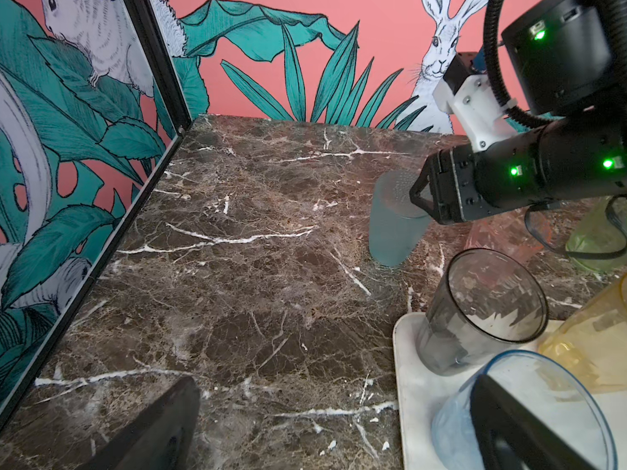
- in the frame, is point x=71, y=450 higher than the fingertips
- No.
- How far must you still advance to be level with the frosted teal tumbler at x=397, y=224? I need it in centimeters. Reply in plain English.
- For the fingertips to be even with the frosted teal tumbler at x=397, y=224, the arm must advance 24.6 cm.
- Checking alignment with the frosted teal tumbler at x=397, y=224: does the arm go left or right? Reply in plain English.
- With the gripper as reference, the frosted teal tumbler at x=397, y=224 sits to the right.
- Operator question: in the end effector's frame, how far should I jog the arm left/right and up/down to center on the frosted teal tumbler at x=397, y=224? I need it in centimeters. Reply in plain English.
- Aligning the claw with the frosted teal tumbler at x=397, y=224 in the end effector's frame takes 8.3 cm right and 6.3 cm down.
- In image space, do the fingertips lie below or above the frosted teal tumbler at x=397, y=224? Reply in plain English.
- The fingertips appear below the frosted teal tumbler at x=397, y=224 in the photo.
